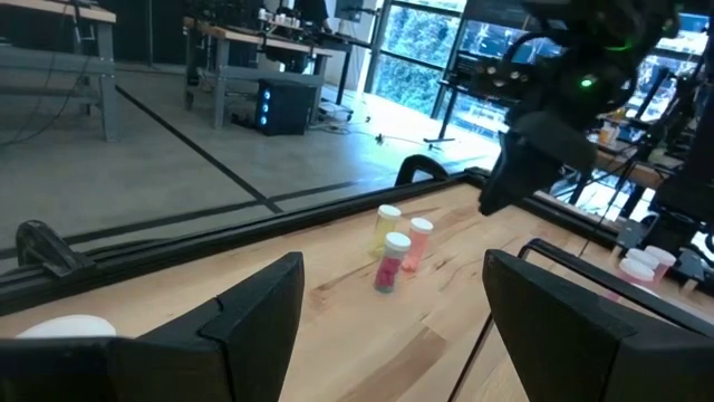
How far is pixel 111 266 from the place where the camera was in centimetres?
30.8

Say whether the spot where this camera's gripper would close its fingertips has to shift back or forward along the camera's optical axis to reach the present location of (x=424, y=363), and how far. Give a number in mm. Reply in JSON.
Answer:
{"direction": "forward", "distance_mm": 198}

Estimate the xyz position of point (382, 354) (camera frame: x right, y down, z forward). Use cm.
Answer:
(1.9, 12.8, 30.6)

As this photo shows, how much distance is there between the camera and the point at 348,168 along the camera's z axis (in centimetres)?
271.9

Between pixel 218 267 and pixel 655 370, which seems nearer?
pixel 655 370

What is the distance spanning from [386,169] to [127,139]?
1.817m

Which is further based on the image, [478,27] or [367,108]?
[367,108]

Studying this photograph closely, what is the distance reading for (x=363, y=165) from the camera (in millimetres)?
2809

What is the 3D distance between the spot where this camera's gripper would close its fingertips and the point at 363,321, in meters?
0.245

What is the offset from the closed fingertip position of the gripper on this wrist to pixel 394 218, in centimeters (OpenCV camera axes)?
(3.0, -0.2, 31.1)

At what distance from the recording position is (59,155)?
1.944 meters

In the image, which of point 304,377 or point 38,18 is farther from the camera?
point 38,18

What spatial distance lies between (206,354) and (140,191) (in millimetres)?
2065

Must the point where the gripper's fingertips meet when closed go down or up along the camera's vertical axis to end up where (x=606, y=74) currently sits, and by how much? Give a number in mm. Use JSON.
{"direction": "up", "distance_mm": 118}

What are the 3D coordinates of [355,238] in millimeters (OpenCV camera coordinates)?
(-6, 45, 472)

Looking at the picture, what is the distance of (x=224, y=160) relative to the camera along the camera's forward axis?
234.7 centimetres

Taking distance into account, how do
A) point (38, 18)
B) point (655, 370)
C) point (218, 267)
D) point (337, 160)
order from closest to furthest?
point (655, 370), point (218, 267), point (38, 18), point (337, 160)

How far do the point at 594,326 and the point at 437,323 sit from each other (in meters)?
0.314

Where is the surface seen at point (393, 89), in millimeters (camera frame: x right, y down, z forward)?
(386, -1325, 4213)

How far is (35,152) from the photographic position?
75.09 inches

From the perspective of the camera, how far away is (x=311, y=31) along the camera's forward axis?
119.97 inches

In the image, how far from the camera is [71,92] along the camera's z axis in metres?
2.250

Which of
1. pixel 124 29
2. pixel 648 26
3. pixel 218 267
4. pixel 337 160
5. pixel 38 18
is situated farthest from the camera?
pixel 124 29

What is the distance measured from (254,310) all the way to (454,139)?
3748mm

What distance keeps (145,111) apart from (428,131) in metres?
2.591

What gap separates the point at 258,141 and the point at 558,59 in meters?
2.736

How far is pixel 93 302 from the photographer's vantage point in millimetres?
285
